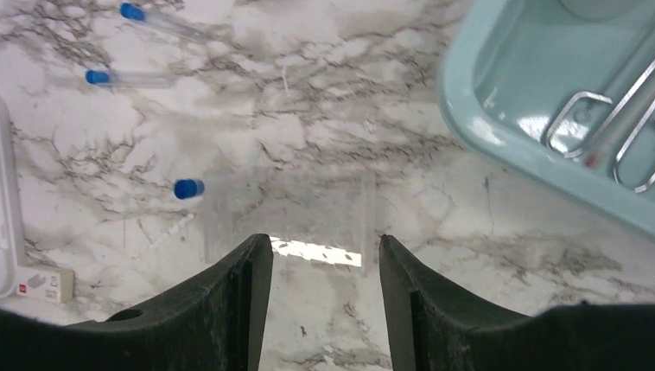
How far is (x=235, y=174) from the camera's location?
32.9 cm

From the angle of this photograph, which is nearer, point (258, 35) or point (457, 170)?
point (457, 170)

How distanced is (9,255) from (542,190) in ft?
1.641

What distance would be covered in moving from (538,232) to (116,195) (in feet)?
1.216

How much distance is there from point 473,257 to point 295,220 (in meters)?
0.146

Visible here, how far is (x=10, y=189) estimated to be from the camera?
0.385m

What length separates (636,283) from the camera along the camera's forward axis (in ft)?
0.841

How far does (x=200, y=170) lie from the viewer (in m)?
0.337

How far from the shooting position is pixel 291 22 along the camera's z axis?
0.306 meters

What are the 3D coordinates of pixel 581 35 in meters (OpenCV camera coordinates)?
(0.174, -0.103, 0.252)

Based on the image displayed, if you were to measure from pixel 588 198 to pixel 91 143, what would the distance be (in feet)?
1.311

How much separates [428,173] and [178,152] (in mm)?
219

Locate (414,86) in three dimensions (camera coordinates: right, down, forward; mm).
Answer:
(66, -76, 286)

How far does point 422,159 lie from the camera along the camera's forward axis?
0.945ft

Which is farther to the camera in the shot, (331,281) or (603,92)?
(331,281)

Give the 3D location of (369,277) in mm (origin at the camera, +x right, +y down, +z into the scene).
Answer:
(34, 75, 305)

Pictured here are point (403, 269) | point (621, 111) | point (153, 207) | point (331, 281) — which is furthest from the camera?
point (153, 207)

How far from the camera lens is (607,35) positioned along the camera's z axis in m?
0.248

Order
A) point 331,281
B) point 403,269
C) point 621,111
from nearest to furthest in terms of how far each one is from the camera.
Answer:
point 403,269 → point 621,111 → point 331,281

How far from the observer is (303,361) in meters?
0.326

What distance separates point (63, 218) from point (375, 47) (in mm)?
345

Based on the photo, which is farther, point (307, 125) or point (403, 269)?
point (307, 125)

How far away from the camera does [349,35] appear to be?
0.969ft
